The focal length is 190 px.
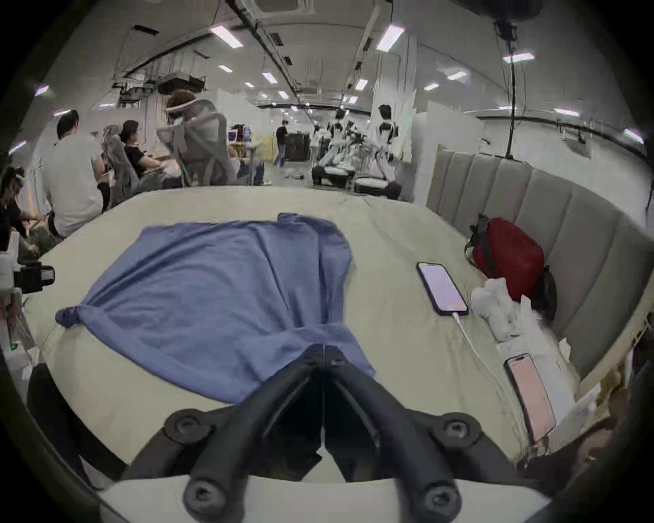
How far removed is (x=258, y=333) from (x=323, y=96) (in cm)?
785.5

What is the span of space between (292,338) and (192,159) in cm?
130.5

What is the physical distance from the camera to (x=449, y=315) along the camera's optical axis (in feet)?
0.996

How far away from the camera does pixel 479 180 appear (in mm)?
560

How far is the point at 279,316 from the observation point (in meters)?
0.266

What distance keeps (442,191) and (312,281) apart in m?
0.873

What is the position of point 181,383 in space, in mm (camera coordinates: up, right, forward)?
(-138, -166, 150)

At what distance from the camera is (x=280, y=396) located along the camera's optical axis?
6.3cm

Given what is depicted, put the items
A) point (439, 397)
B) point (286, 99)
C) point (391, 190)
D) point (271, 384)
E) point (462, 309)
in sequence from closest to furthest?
point (271, 384) → point (439, 397) → point (462, 309) → point (391, 190) → point (286, 99)

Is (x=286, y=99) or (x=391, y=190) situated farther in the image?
(x=286, y=99)

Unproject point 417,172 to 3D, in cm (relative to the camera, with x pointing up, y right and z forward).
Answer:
(137.8, 139.8, 259.7)

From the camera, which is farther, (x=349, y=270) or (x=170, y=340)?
(x=349, y=270)

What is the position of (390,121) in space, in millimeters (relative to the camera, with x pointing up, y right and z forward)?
(2003, 902, 2195)

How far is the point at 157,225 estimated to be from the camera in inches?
17.78

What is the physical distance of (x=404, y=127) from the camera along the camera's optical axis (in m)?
2.713

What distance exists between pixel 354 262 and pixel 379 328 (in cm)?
17.6

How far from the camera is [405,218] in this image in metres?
0.738

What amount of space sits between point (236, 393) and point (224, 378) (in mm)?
24

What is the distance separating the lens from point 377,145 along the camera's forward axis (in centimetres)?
233.9

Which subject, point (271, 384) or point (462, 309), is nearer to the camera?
point (271, 384)

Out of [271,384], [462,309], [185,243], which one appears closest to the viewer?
[271,384]

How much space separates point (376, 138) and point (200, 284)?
289.1cm

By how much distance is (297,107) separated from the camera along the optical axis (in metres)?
5.497
